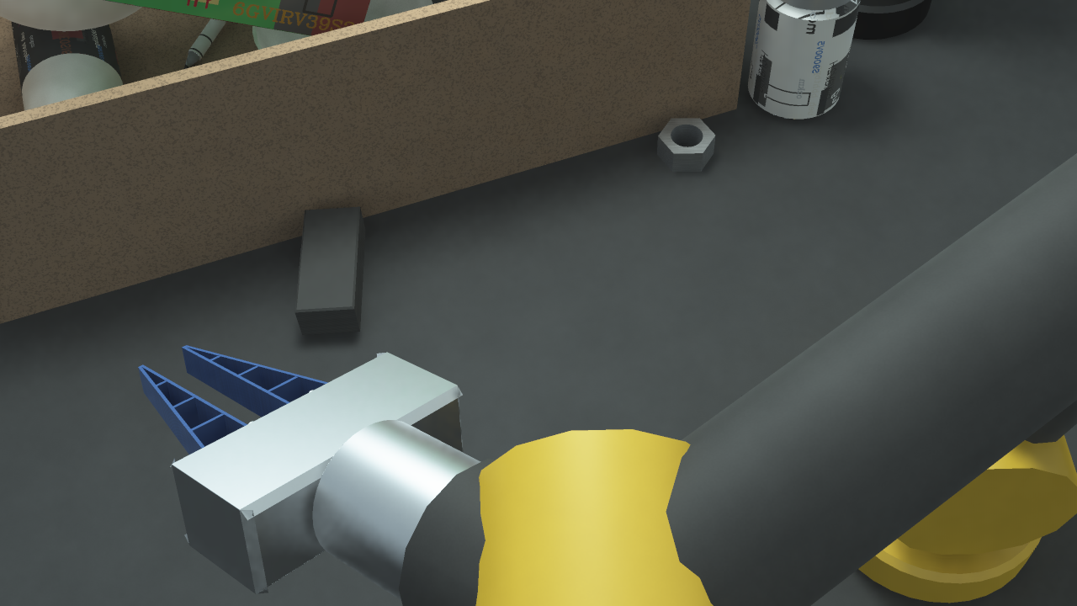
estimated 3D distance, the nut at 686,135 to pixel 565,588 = 59.9cm
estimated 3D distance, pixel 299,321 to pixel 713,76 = 37.1cm
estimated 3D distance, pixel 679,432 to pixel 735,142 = 27.3cm
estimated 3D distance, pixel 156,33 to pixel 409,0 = 22.6cm
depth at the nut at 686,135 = 93.8cm
